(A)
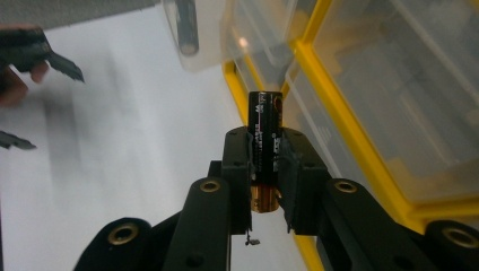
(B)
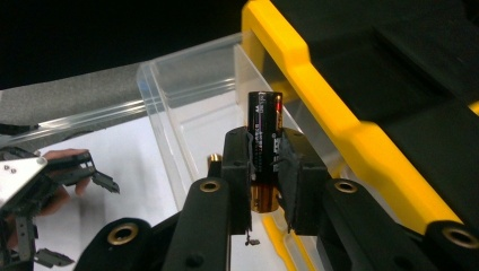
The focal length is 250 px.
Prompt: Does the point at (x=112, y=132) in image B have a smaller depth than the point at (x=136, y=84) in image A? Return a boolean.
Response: False

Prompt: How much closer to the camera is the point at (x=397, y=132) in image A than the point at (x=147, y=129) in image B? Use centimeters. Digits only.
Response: 36.7

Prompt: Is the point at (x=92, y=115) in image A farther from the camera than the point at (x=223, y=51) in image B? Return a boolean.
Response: True

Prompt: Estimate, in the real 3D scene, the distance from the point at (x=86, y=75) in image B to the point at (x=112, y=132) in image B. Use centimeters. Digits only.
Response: 122.0

